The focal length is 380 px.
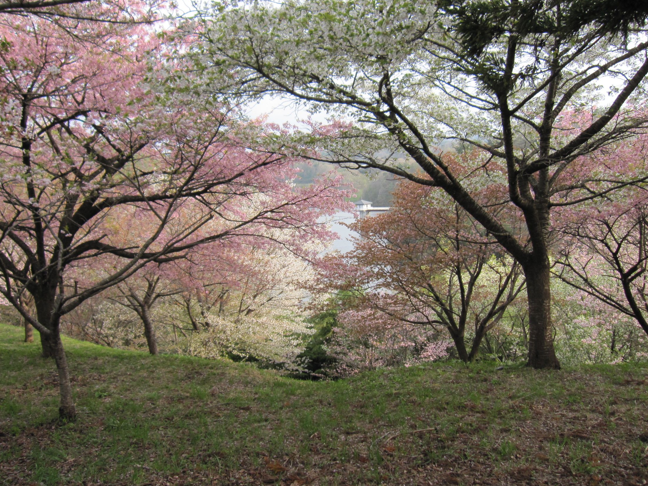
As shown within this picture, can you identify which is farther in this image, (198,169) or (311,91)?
(198,169)

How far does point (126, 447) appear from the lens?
3737mm

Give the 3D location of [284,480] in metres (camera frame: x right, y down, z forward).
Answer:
(-0.32, 1.91, 3.14)

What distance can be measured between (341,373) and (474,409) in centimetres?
1142

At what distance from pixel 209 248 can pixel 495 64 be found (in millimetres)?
6194

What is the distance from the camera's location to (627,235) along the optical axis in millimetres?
6407

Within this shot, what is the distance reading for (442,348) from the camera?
42.7 ft

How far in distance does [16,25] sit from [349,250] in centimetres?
688

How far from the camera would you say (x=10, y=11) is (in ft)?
10.4

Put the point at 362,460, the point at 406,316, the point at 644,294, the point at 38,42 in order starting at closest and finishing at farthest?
the point at 362,460
the point at 38,42
the point at 644,294
the point at 406,316

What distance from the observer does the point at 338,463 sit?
11.0ft

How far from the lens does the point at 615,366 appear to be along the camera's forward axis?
227 inches

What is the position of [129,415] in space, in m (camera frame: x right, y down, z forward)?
(-2.35, 2.07, 4.66)

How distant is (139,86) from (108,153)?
6.30 ft

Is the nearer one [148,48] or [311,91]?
[311,91]

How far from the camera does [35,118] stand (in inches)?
258

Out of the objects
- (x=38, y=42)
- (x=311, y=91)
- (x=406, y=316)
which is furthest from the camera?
(x=406, y=316)

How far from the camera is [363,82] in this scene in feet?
15.1

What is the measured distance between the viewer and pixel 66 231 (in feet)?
17.7

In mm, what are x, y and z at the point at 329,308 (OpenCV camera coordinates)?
(158, 1807, 10649)

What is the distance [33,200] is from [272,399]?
3878mm

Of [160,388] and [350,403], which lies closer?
[350,403]

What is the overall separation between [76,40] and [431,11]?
4349mm
